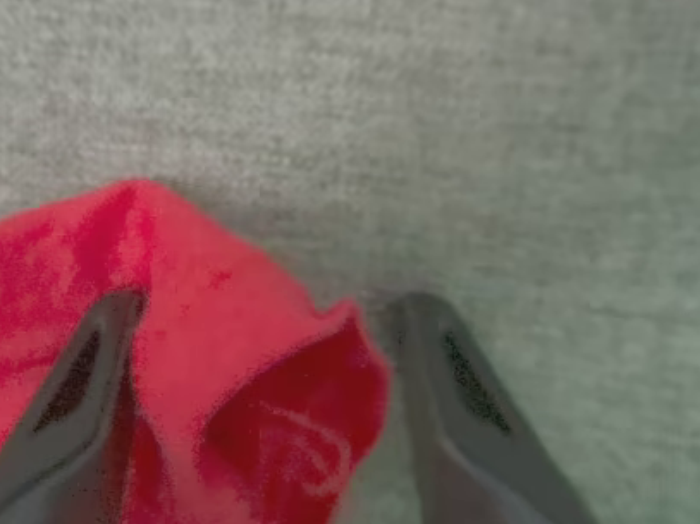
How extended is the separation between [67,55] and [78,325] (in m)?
0.031

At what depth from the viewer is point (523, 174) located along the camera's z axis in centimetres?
9.1

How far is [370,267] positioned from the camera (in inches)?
3.61

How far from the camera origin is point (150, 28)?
9.2 cm

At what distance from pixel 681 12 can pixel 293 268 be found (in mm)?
48

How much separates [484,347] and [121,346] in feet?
0.128

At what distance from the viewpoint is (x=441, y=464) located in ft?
0.263

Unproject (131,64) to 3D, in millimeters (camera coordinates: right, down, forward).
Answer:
(-25, -22, 92)

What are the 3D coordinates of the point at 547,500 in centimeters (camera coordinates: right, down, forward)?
(1.7, 2.1, 7.6)

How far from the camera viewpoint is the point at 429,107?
0.091 metres

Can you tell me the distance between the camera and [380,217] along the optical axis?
0.301 feet

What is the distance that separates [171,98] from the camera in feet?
0.302

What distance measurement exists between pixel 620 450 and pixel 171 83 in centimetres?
6.3

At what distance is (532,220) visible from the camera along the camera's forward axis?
91mm

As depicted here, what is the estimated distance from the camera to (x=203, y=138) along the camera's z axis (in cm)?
9.2

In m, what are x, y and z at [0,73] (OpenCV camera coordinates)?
(-0.040, -0.022, 0.093)
